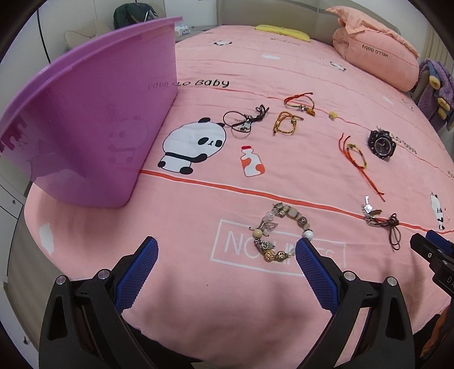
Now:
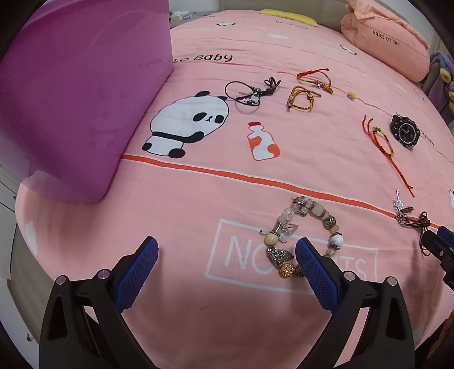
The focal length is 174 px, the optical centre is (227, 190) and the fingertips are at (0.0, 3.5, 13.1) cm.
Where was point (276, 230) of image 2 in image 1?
[260, 226]
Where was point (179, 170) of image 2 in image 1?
[188, 184]
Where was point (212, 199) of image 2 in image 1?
[214, 205]
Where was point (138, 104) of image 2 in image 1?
[150, 126]
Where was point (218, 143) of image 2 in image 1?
[218, 163]
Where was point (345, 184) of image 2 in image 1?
[316, 193]
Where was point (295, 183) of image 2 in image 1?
[276, 193]
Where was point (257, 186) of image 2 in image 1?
[247, 196]
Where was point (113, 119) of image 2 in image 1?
[130, 138]
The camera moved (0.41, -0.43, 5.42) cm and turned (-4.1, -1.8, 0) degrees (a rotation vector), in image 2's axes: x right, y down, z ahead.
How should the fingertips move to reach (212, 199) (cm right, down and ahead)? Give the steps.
Match in image 1: (214, 205)
Lens distortion: small
With the camera's turn undone = (214, 205) rotated by (4.1, 1.8, 0) degrees = (220, 192)
Shift in x = 220 - 212 = 8 px, too small to triangulate
Depth ≈ 14.3 cm
Right of the camera = (x - centre x) · depth / focal length = (212 - 227) · 14.3 / 174 = -1.2 cm
Down from the camera = (y - centre y) · depth / focal length = (199 - 190) · 14.3 / 174 = 0.7 cm
Offset = (right, down, depth) - fingertips = (-1.2, 0.7, 14.3) - (0.0, 3.5, 13.1) = (-1.2, -2.8, 1.2) cm
Is that point where the fingertips would close? no
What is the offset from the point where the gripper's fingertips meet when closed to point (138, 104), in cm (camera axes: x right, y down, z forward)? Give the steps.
Match in image 1: (150, 126)
Lens distortion: too large to triangulate
Depth ≈ 17.9 cm
Right of the camera ≈ -11.2 cm
Down from the camera ≈ -10.7 cm
Offset = (right, down, depth) - fingertips = (-11.2, -10.7, 17.9) - (0.0, 3.5, 13.1) = (-11.2, -14.2, 4.8) cm
Is that point where the fingertips would close? no
